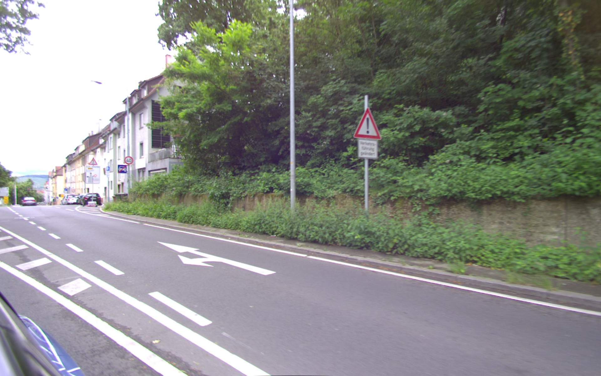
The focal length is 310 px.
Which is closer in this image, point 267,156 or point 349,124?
point 349,124

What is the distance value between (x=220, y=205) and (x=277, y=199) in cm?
313

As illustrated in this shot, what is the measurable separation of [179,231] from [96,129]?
73953 mm

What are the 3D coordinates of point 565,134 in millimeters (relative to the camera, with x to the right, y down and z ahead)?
(5575, -1061, 6464)

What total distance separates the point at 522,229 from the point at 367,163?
470 centimetres

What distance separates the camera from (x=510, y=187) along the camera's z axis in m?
5.96

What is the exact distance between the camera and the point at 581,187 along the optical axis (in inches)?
203

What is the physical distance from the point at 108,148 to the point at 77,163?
30.7 m

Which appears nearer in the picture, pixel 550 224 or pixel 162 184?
pixel 550 224

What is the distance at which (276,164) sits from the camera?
14.6 metres

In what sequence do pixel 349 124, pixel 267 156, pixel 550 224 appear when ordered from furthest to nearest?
pixel 267 156
pixel 349 124
pixel 550 224

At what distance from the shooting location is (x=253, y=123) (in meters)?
16.4

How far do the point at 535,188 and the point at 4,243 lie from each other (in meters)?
13.4

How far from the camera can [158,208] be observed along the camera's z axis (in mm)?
15985

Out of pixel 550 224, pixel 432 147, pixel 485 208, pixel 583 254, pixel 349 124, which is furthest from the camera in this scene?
pixel 349 124

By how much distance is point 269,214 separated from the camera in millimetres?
9614

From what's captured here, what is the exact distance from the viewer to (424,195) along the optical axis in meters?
7.31

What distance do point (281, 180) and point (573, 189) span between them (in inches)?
296

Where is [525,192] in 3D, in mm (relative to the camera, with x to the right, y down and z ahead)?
(4404, 97, 5987)

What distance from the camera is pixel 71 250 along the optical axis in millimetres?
7743

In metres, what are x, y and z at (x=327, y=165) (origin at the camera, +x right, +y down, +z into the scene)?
(1.15, -0.75, 11.24)

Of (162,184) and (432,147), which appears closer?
(432,147)

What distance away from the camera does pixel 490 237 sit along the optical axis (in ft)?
19.1
